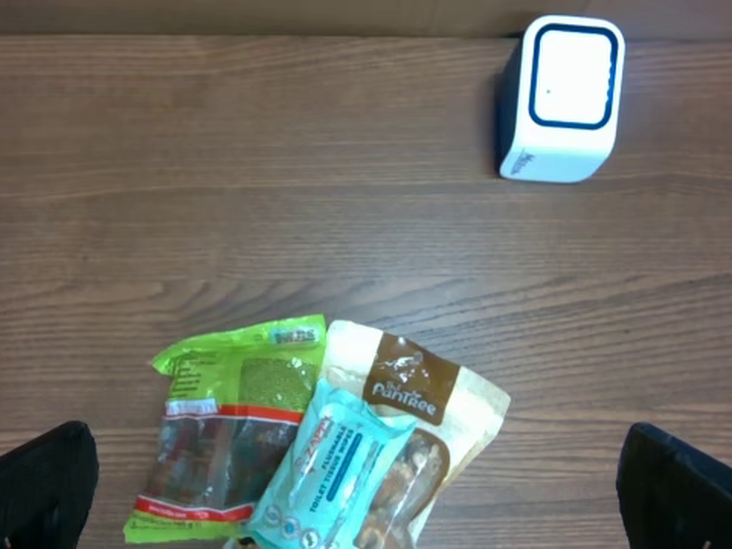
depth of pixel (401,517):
369 millimeters
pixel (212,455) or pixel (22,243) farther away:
pixel (22,243)
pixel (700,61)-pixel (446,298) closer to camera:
pixel (446,298)
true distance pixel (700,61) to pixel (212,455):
615 millimeters
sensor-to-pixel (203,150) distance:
464 millimeters
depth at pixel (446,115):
494 millimeters
